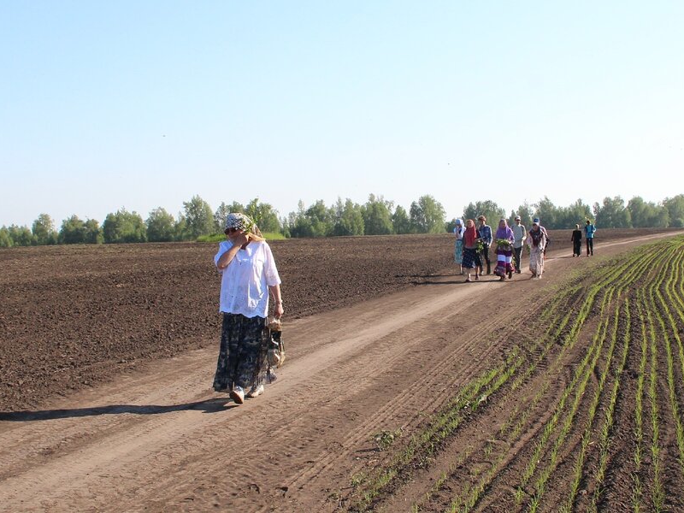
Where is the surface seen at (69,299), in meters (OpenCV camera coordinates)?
(-6.42, 1.02, 16.08)

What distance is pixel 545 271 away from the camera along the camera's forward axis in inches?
813

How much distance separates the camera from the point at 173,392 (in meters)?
7.20

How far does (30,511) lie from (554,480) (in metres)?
3.44

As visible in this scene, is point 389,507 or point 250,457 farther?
point 250,457

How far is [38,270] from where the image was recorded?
2592 cm

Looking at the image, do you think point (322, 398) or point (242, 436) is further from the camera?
point (322, 398)

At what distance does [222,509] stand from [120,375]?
13.8 ft

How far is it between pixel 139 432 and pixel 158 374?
231 cm

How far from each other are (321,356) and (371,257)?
2182 cm

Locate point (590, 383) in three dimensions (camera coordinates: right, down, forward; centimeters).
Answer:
(261, 133, 676)

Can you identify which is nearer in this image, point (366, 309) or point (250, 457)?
point (250, 457)

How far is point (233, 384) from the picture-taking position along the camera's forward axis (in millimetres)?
6646

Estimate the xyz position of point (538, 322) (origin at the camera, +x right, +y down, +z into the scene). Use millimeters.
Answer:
(3236, 1094, 10680)

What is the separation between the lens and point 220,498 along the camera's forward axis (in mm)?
4424

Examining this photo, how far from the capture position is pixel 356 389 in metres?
6.95

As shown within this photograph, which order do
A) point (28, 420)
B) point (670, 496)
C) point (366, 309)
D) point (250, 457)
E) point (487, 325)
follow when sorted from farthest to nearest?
1. point (366, 309)
2. point (487, 325)
3. point (28, 420)
4. point (250, 457)
5. point (670, 496)

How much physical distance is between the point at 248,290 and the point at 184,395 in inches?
54.9

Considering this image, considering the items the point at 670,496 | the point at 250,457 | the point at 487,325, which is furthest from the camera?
the point at 487,325

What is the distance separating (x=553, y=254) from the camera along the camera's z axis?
102 ft

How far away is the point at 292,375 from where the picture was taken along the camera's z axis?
25.1ft

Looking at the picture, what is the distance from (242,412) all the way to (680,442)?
379 cm

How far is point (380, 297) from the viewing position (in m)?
15.2
